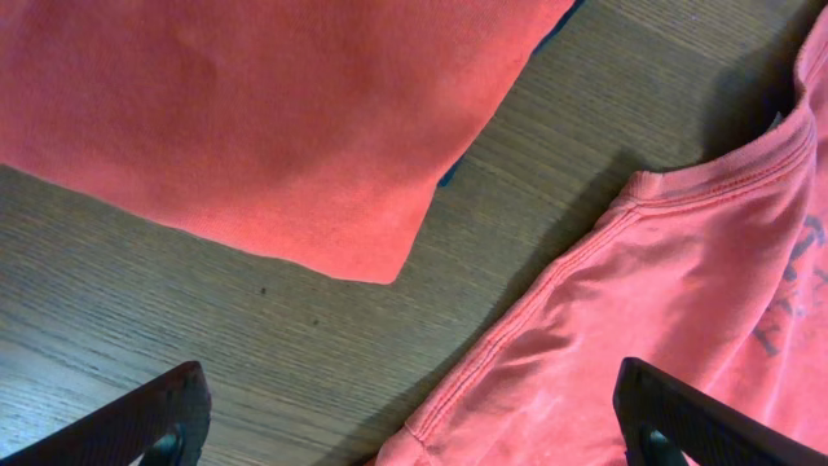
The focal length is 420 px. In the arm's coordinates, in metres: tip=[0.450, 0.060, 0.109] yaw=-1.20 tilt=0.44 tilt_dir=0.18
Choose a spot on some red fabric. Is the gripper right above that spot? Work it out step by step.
Red fabric: at (265, 121)
Where the gripper would land: (392, 295)
Offset right in the picture ≈ -0.041 m
Offset up in the picture ≈ 0.066 m
Picture right, in the arm's axes = (cos(yaw), sin(yaw)) = (cos(-1.20), sin(-1.20)) = (0.362, -0.932)
Picture up, in the arm's axes = (-sin(yaw), cos(yaw)) = (0.932, 0.362)
Move = offset right × picture right + offset up × picture up = -0.041 × (0.362, -0.932) + 0.066 × (0.932, 0.362) = (0.047, 0.062) m
Goal = tip + move = (0.450, 0.060) + (0.047, 0.062) = (0.497, 0.122) m
Length of the move = √(0.047² + 0.062²) = 0.078 m
Lined up (within 0.02 m)? 0.078 ≥ 0.02, so no
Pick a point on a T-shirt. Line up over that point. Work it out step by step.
T-shirt: at (688, 289)
Where the gripper would land: (392, 295)
Offset right in the picture ≈ 0.159 m
Offset up in the picture ≈ 0.004 m
Picture right, in the arm's axes = (cos(yaw), sin(yaw)) = (cos(-1.20), sin(-1.20)) = (0.362, -0.932)
Picture up, in the arm's axes = (-sin(yaw), cos(yaw)) = (0.932, 0.362)
Move = offset right × picture right + offset up × picture up = 0.159 × (0.362, -0.932) + 0.004 × (0.932, 0.362) = (0.061, -0.147) m
Goal = tip + move = (0.450, 0.060) + (0.061, -0.147) = (0.511, -0.087) m
Length of the move = √(0.061² + (-0.147)²) = 0.159 m
Lined up before the move (within 0.02 m)? 0.159 ≥ 0.02, so no
